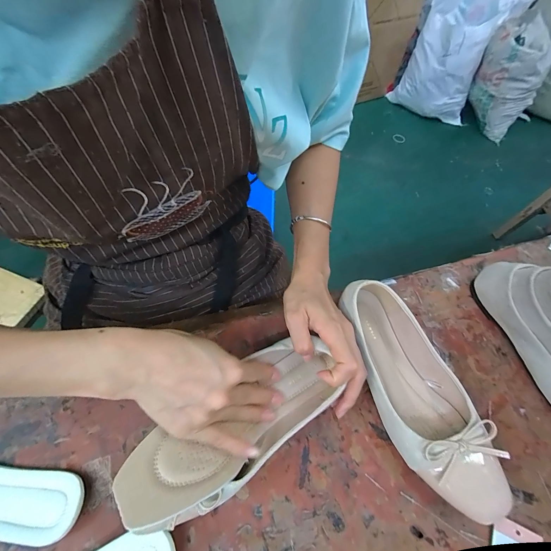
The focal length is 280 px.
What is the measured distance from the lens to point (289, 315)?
0.948ft

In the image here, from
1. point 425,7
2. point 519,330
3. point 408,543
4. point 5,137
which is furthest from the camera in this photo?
point 425,7

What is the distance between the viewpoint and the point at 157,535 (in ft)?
0.761

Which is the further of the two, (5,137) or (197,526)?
(197,526)

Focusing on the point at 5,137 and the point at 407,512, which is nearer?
the point at 5,137

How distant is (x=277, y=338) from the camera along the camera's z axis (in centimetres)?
34.0

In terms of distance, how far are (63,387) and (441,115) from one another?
7.349 feet

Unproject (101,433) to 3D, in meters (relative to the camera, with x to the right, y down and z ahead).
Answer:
(-0.177, 0.162, 0.284)

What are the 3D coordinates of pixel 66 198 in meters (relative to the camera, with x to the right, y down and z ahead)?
(-0.121, -0.044, 0.161)

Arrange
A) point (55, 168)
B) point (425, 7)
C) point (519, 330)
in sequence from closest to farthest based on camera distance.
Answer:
point (55, 168) → point (519, 330) → point (425, 7)

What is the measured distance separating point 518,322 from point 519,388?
0.254 feet

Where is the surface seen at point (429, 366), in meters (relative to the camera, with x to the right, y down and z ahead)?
(0.166, 0.098, 0.299)

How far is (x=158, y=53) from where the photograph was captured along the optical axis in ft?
0.496

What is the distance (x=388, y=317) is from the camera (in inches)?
13.26

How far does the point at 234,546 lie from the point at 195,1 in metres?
0.393

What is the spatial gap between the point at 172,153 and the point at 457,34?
2.006 m

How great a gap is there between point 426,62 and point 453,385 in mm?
2000

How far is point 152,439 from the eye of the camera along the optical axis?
23.3 cm

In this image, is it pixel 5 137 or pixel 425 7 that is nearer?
pixel 5 137

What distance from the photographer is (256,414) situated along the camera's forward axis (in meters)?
0.279

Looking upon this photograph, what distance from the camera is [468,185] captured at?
5.167 ft

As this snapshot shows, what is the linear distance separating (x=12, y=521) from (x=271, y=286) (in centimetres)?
35.0

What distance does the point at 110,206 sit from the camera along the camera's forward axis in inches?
7.29
